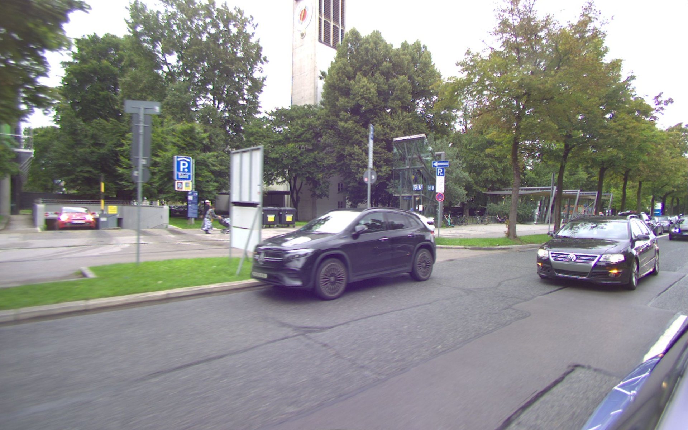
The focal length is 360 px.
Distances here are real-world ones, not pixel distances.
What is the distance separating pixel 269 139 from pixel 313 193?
1038 centimetres

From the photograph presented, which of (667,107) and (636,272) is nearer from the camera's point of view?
(636,272)

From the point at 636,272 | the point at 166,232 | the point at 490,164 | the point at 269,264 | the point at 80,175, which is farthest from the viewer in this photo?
the point at 490,164

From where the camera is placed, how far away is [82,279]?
663 centimetres

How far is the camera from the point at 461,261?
429 inches

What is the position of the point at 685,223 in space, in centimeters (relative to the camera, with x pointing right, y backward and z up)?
(2038, -2093, -69)

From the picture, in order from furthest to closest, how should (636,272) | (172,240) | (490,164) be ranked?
(490,164), (172,240), (636,272)

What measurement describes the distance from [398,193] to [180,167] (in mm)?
15657

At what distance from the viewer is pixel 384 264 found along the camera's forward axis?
7.11 m

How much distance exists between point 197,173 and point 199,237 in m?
9.07

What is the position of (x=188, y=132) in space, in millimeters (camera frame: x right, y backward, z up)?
(-10316, -24291, 5135)

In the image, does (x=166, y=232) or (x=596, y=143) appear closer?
(x=166, y=232)

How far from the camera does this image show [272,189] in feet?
166

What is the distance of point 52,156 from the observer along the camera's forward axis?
37.7 m

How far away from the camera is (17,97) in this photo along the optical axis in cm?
614

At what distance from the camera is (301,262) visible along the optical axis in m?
5.98

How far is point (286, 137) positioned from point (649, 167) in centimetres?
3139

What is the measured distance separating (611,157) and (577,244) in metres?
23.1

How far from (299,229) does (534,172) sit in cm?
6275

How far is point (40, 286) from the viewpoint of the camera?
19.6ft

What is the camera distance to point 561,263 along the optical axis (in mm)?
7320

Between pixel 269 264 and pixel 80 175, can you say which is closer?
pixel 269 264

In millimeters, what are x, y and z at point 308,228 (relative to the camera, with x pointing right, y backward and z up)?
(-674, -7715, -362)
